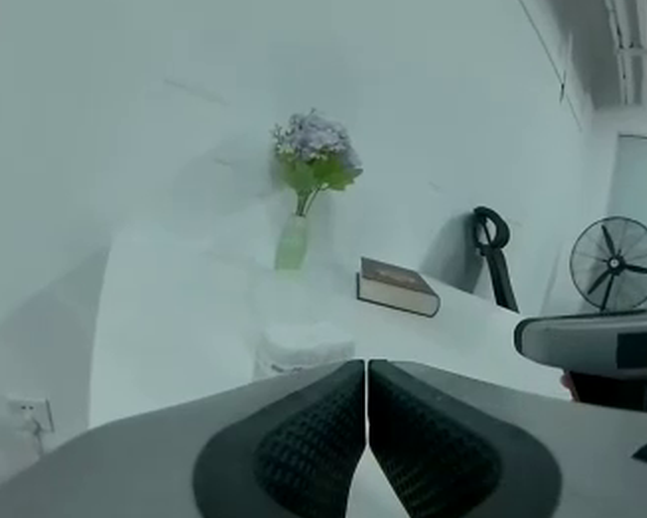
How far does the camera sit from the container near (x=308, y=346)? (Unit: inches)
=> around 8.2 in
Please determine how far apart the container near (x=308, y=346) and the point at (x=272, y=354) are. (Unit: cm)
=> around 2.5 cm
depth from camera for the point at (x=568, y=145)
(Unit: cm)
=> around 177.3 cm
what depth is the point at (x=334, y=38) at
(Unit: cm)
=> around 60.2 cm
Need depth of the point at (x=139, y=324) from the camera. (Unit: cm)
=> around 30.6 cm
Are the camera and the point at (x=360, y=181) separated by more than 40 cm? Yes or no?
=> yes
